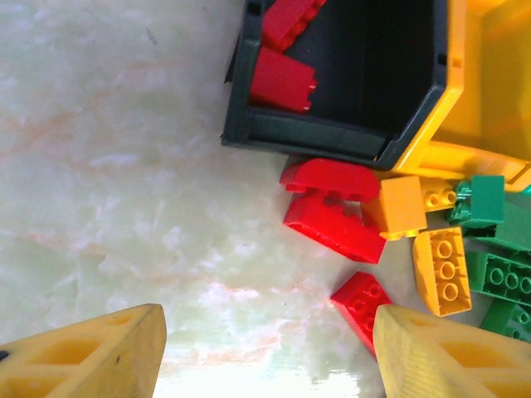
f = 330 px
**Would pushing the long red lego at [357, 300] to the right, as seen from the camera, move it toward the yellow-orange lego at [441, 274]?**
Yes

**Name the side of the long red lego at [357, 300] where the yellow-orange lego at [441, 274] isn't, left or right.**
Left

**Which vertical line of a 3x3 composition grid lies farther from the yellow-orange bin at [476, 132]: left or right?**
Left

